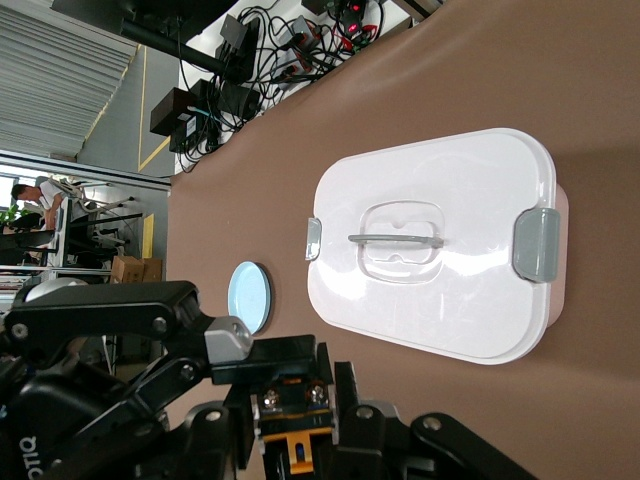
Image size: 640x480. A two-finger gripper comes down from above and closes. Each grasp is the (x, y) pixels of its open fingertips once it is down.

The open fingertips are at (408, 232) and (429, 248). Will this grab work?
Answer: No

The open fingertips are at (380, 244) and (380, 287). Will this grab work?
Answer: No

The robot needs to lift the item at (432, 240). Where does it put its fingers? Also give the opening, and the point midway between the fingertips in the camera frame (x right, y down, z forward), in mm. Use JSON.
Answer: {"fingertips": [[392, 250], [394, 227]], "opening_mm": 27, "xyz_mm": [84, -3, 458]}

